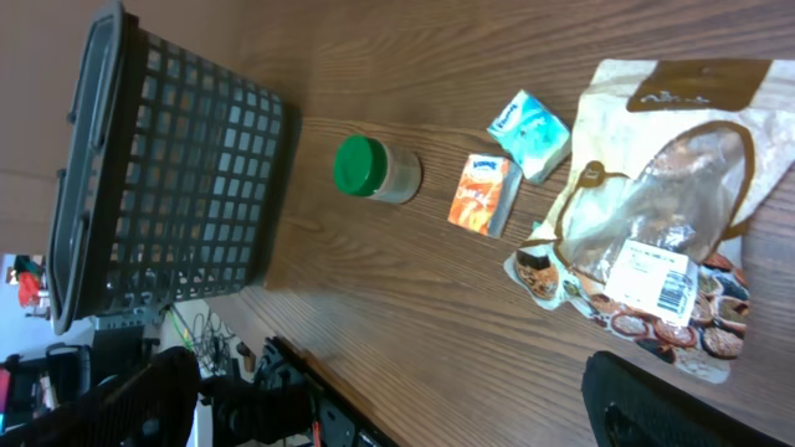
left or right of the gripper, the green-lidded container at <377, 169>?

Left.

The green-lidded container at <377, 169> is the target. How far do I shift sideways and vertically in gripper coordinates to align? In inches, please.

0.8 in left, 2.2 in down.

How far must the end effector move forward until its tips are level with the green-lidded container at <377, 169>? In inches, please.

Approx. 13.3 in.

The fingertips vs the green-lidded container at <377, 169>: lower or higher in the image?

Lower.

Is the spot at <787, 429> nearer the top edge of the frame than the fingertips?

No.

